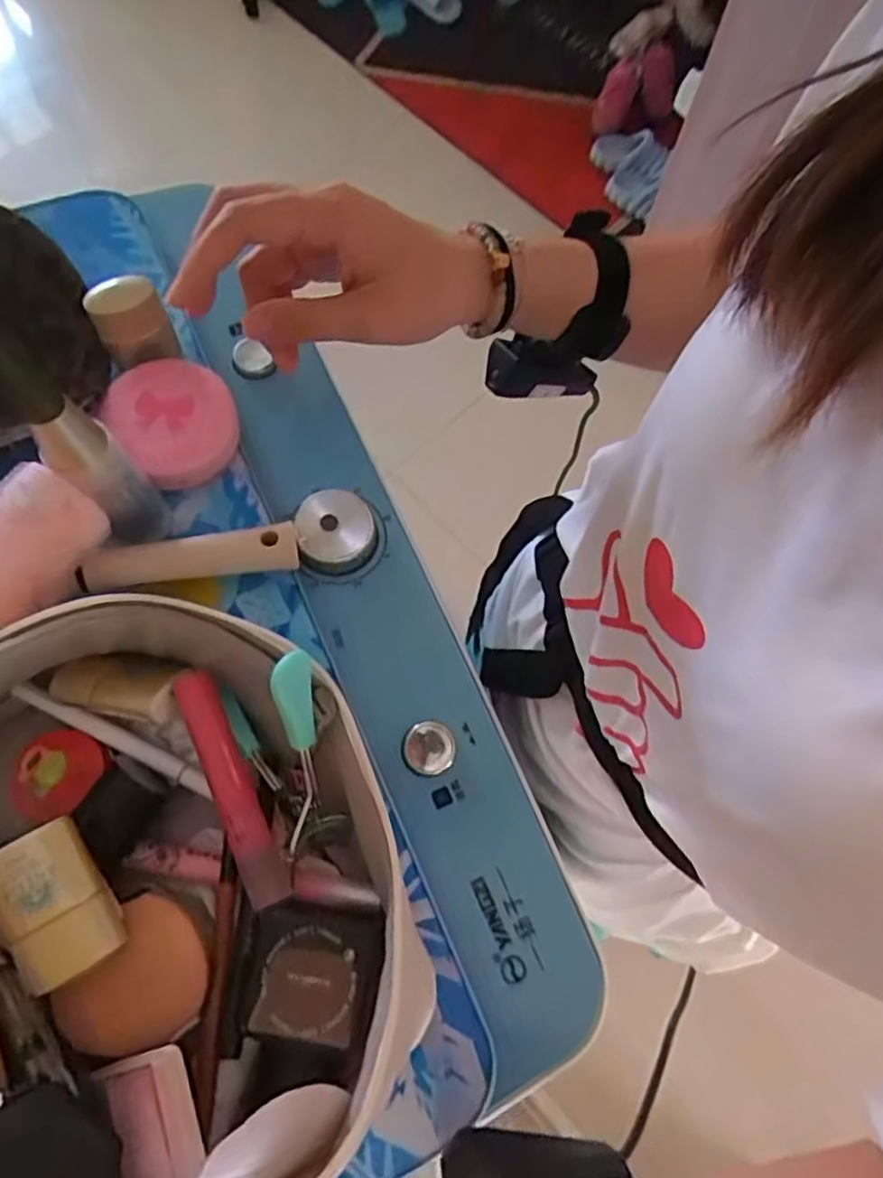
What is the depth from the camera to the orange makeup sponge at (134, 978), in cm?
28.0
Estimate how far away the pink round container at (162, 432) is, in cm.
38.3
